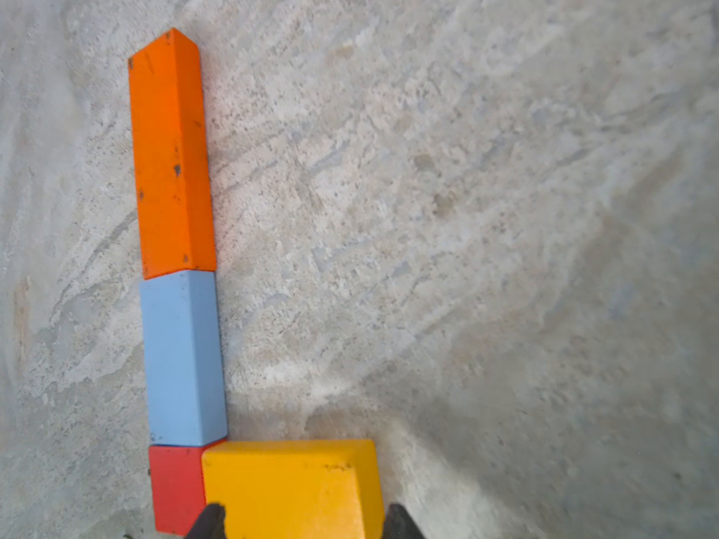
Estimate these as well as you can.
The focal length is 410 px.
farther from camera (the amber block at (292, 499) vs the surface at (161, 475)): the surface at (161, 475)
the surface at (210, 258)/the surface at (313, 496) closer to camera: the surface at (313, 496)
the surface at (313, 496) to the amber block at (292, 499) straight line: 0.3 inches
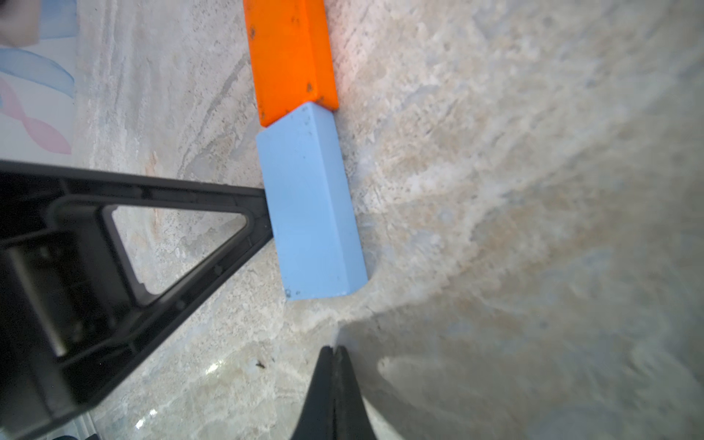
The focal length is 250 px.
farther from camera (the surface at (200, 176) vs the surface at (538, 426)): the surface at (200, 176)
the surface at (233, 114) to the blue block at (310, 201) straight line: 2.9 inches
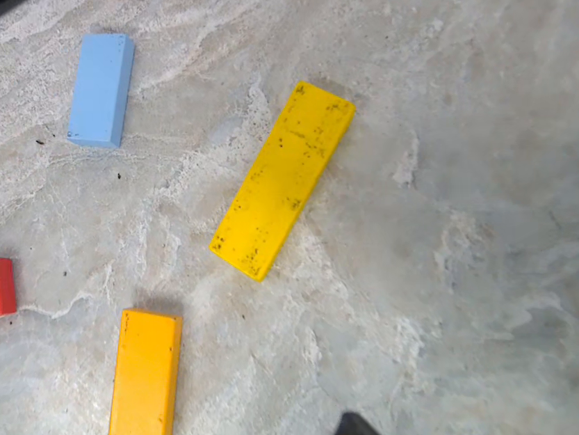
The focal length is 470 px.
the surface at (39, 354) to the amber block at (145, 381) straight line: 2.8 inches
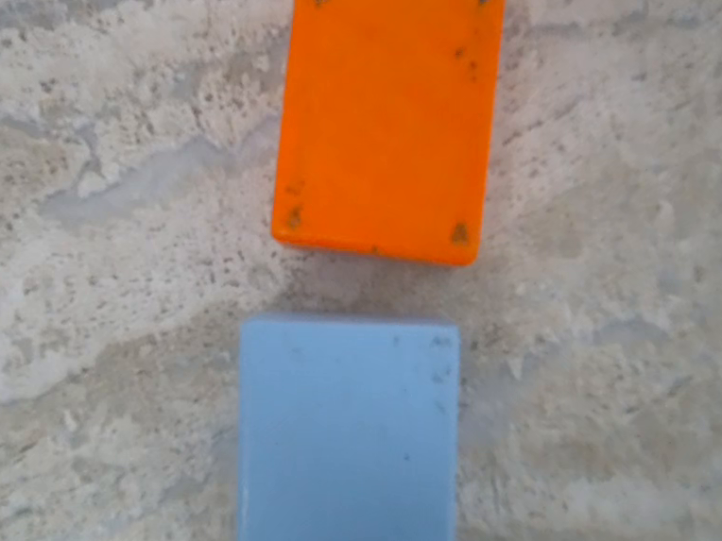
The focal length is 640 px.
the surface at (696, 120) to the light blue block at (349, 467) straight line: 2.9 inches
